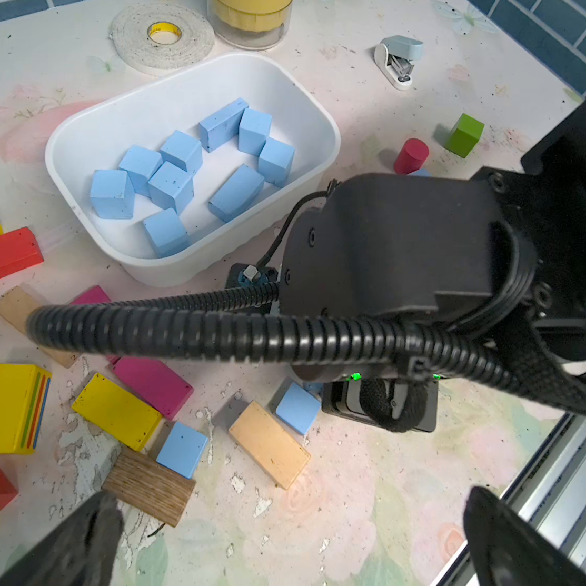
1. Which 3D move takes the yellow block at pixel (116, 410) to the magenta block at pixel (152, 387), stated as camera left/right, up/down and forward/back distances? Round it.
right 2 cm / up 1 cm / forward 1 cm
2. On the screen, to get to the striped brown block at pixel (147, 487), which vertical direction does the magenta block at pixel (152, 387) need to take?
down
